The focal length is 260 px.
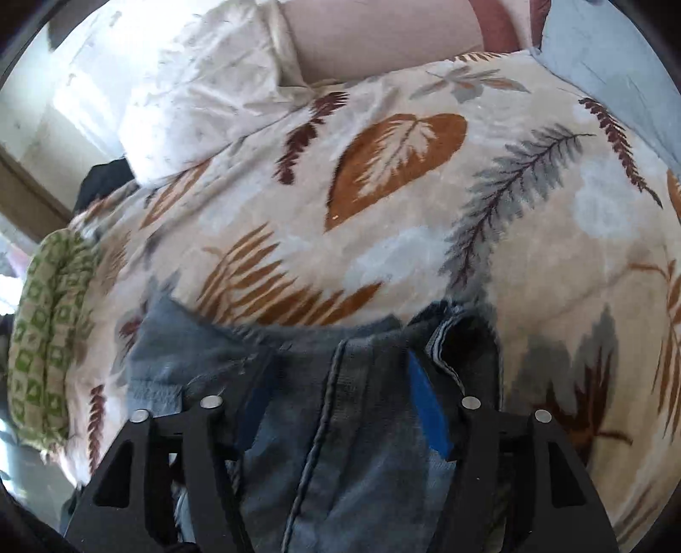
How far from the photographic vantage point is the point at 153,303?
0.793ft

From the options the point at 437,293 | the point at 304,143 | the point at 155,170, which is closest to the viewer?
the point at 437,293

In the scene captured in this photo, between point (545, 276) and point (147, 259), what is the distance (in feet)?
1.378

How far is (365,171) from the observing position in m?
0.209

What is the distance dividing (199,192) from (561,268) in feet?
1.264

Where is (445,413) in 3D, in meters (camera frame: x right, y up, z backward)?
(0.033, -0.041, -0.069)

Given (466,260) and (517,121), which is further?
(517,121)

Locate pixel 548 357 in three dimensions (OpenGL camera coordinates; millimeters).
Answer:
(111, -39, -100)

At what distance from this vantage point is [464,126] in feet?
0.640

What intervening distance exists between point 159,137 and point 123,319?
0.997 feet

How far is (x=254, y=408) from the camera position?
78mm

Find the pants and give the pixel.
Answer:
[341, 425]

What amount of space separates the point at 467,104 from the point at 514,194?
145mm

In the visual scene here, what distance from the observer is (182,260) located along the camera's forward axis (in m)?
0.252

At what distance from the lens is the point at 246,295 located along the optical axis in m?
0.196

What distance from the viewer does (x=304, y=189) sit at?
0.227 meters

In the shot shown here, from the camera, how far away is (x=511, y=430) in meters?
0.057

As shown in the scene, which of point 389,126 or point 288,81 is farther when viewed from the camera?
point 288,81
